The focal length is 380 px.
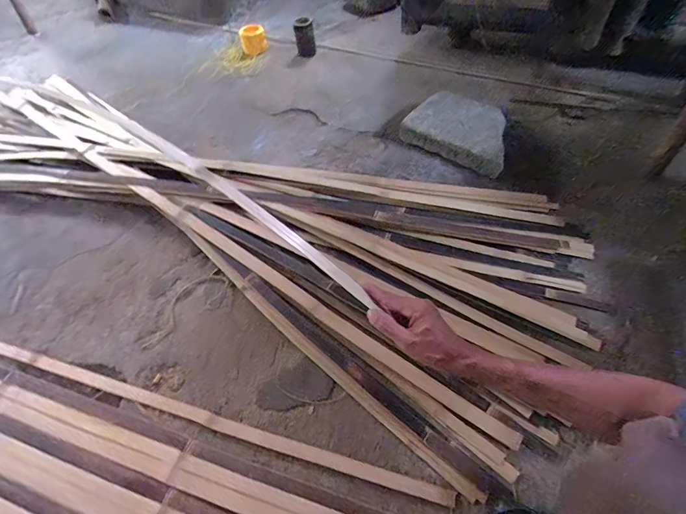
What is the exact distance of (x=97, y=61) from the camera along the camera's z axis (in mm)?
1529

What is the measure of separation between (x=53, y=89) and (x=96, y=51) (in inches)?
13.44

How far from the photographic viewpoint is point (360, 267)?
81.3 centimetres

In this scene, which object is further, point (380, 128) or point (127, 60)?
point (127, 60)

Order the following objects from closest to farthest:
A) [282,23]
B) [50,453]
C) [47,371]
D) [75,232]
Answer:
1. [50,453]
2. [47,371]
3. [75,232]
4. [282,23]

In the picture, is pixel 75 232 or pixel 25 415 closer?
pixel 25 415

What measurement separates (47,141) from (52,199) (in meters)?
0.242

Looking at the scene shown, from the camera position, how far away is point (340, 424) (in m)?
0.642

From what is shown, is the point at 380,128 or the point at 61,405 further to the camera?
the point at 380,128

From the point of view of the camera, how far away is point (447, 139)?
0.985 metres

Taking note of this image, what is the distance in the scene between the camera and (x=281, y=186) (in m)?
0.937

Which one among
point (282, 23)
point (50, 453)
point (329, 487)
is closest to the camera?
point (329, 487)

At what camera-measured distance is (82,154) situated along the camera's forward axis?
104.6cm

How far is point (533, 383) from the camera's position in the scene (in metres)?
0.423

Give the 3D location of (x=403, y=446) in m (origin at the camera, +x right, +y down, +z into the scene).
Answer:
(0.098, 0.308, 0.617)

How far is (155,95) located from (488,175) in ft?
3.847

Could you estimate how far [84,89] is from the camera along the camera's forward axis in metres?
1.396

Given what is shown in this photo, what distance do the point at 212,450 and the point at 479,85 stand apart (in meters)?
1.276

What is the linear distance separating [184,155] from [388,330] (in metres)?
0.810

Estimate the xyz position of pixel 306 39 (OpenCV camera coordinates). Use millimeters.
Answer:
(-136, -822, 1434)

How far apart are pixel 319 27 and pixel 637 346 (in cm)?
157.4

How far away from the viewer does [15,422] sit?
68.2 centimetres

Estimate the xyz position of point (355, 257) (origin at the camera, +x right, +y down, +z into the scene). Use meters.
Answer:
(0.026, 0.001, 0.825)
